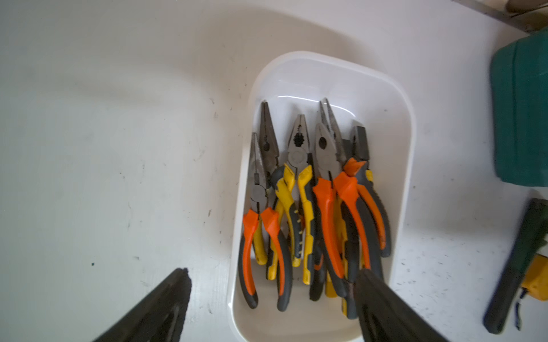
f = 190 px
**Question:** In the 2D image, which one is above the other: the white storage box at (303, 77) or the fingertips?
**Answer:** the white storage box at (303, 77)

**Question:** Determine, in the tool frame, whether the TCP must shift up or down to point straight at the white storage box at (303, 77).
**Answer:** up

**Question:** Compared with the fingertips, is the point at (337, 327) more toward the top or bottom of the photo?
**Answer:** bottom

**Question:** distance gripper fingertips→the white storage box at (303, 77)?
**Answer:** 17.1 centimeters

